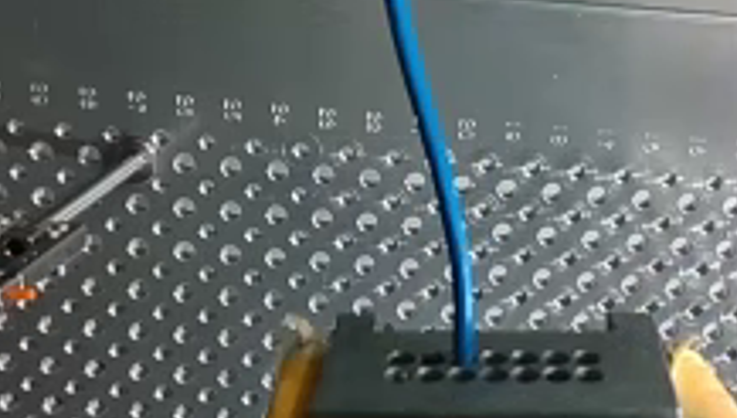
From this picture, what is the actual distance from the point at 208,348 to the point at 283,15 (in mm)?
155

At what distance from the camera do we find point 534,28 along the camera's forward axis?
42.2cm

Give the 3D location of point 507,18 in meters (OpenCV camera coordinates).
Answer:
(0.058, -0.079, 0.422)

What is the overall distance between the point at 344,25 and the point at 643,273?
0.169m

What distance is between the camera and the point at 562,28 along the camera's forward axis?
0.421m

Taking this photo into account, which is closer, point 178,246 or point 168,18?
point 168,18

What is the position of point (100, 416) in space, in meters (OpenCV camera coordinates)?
(-0.124, 0.097, 0.490)

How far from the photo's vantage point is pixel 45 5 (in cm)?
43.9

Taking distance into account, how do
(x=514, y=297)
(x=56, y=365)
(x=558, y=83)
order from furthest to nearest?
(x=56, y=365) > (x=514, y=297) > (x=558, y=83)

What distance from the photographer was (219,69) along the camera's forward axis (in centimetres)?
44.0

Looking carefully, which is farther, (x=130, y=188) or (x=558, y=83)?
(x=130, y=188)

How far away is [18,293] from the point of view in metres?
0.303

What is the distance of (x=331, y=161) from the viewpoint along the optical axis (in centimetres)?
44.6

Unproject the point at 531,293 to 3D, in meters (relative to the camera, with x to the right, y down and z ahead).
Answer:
(0.073, 0.038, 0.454)

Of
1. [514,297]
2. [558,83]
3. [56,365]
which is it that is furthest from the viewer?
[56,365]

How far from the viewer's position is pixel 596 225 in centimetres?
44.3

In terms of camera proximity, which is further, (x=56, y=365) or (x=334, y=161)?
(x=56, y=365)

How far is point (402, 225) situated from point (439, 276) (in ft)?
0.094

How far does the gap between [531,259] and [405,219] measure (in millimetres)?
59

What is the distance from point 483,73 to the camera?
42.9 cm

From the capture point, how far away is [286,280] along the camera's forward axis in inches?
18.22

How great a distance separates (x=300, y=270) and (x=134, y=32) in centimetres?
12.2

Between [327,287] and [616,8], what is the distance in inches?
6.86
